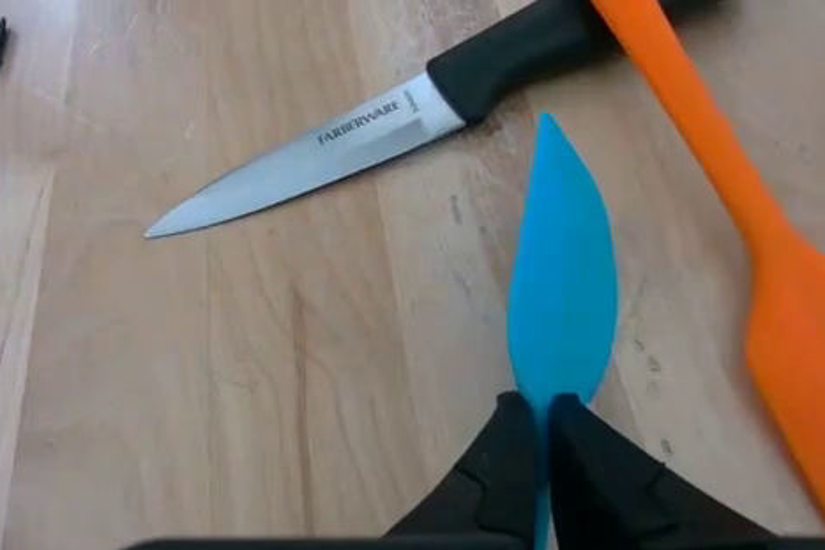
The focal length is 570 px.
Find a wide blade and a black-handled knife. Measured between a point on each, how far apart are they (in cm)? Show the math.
Wide blade: pixel (400, 121), depth ≈ 12.3 cm
Black-handled knife: pixel (550, 38), depth ≈ 12.1 cm
Gap across the image ≈ 3.7 cm
Depth gap = 12.3 − 12.1 = 0.2 cm
Straight-line distance = √(gap across the image² + depth gap²) = √(3.7² + 0.2²) = 3.7 cm
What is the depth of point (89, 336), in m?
0.110
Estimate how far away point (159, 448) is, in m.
0.099
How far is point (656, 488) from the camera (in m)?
0.067
